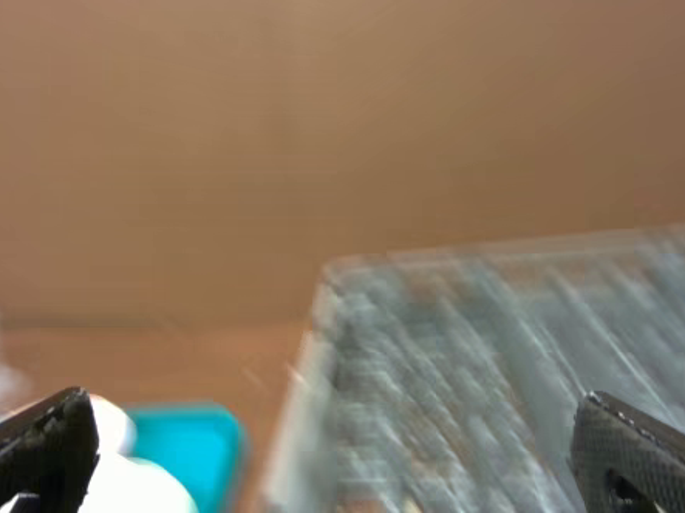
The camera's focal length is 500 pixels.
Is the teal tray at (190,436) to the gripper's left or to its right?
left
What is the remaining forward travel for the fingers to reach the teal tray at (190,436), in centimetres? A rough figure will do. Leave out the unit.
28
